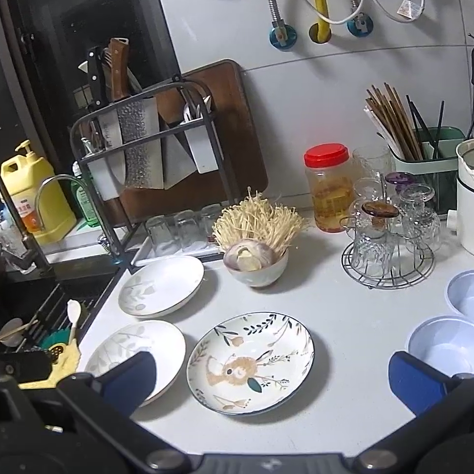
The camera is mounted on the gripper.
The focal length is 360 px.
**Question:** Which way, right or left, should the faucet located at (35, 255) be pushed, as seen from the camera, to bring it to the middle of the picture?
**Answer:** Right.

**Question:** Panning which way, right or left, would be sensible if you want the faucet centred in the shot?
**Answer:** Left.

